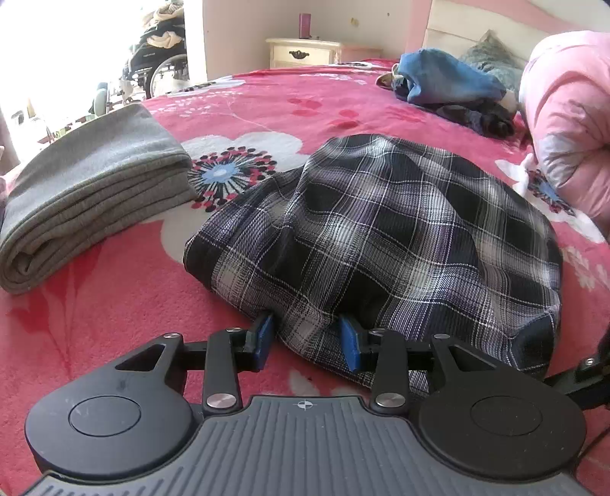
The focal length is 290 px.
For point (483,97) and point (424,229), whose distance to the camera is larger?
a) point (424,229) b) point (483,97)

b

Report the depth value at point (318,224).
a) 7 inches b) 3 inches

a

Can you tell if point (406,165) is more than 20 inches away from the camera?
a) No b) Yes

a

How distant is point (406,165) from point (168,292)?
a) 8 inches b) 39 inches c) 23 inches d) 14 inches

a

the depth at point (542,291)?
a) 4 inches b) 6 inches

b

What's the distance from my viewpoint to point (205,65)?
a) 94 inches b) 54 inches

b

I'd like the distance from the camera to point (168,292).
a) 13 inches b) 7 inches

b

